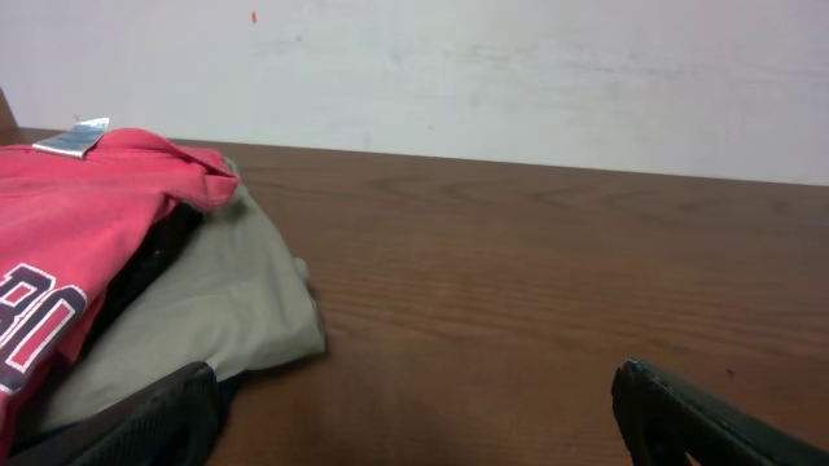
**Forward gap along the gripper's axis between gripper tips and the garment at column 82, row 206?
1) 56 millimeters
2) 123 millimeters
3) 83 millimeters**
2

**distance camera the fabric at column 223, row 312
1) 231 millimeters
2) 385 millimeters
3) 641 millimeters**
1

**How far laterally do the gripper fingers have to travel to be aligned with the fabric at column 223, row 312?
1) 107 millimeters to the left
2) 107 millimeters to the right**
1

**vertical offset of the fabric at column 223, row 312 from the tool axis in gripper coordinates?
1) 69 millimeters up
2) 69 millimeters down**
2

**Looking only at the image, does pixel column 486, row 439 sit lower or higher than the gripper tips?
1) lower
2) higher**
1

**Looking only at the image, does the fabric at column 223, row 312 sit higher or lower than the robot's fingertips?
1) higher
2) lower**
1

